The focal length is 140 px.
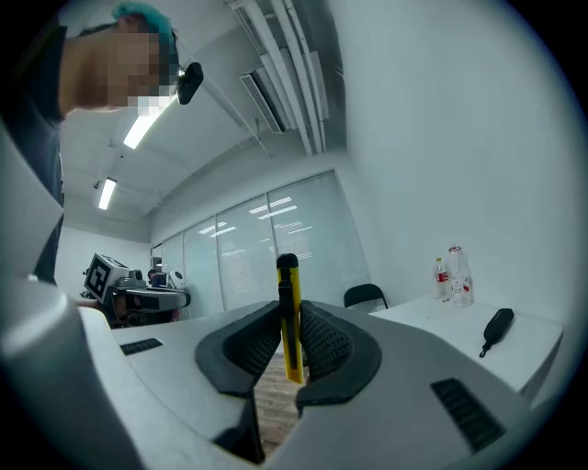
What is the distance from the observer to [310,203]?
2.001m

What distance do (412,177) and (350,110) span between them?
1.120 metres

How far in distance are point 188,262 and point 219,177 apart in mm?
1988

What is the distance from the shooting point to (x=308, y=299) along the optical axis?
1735mm

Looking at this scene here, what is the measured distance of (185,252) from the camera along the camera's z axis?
268.5 cm

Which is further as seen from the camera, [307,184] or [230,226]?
[230,226]

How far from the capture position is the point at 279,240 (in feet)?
6.678

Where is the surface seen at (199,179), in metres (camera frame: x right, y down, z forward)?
(-2.319, -1.348, 2.986)

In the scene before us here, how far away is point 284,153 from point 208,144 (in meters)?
1.513

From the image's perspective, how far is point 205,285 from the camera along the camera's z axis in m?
2.322

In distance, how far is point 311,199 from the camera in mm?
2006

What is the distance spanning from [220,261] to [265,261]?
0.917 metres

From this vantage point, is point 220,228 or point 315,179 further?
point 220,228

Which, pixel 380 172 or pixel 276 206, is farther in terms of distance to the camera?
pixel 276 206

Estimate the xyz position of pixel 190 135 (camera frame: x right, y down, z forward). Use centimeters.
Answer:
(-183.8, -176.9, 186.6)

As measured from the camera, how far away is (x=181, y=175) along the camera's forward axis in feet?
8.618

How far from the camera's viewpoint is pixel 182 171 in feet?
8.291
